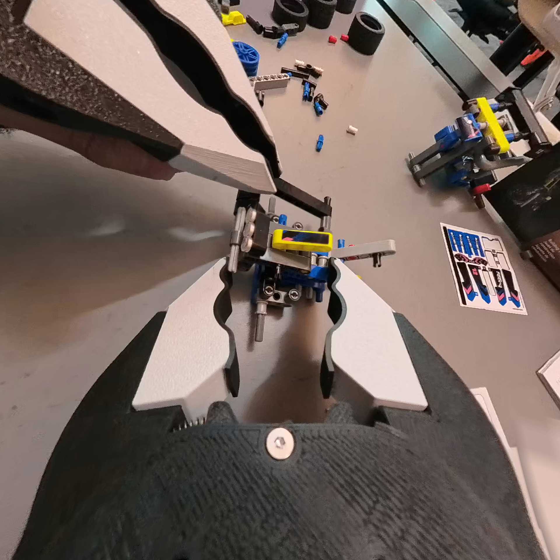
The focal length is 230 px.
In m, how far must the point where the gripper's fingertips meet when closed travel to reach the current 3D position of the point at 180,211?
0.079

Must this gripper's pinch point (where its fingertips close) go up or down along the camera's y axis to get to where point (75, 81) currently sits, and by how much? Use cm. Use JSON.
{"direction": "up", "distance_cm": 3.7}

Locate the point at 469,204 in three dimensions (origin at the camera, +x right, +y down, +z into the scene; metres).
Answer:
(0.207, -0.083, 0.256)

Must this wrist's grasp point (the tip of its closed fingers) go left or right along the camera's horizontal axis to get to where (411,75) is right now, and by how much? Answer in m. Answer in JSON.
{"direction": "right", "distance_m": 0.181}

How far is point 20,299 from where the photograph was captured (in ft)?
0.405

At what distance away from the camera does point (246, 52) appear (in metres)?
0.220

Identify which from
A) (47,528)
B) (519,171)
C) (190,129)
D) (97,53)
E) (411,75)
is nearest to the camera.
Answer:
(47,528)

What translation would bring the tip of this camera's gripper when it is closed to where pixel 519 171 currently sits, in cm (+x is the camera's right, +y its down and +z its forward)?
(23.6, -9.2, 7.9)

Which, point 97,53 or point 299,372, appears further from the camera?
point 299,372

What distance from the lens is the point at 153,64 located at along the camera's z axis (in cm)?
7.5

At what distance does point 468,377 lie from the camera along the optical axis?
17.9 cm

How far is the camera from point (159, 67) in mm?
77

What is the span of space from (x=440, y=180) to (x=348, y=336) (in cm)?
26.6

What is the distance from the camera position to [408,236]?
0.215 m

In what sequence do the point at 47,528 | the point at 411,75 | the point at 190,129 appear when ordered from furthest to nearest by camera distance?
the point at 411,75, the point at 190,129, the point at 47,528

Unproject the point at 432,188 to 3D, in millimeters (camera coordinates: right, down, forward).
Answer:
(162, -97, 249)

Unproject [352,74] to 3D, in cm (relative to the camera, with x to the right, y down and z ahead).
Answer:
(8.8, -24.9, 28.5)

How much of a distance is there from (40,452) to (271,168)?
0.583 feet

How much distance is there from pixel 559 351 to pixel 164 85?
34.5 centimetres

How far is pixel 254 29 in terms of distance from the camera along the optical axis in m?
0.261

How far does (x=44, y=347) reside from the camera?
0.119 m

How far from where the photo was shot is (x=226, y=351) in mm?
74

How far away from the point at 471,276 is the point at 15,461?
32.6cm

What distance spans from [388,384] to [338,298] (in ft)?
0.131

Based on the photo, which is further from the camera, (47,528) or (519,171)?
(519,171)

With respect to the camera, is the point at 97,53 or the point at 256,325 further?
the point at 256,325

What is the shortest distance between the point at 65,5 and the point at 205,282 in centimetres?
8.7
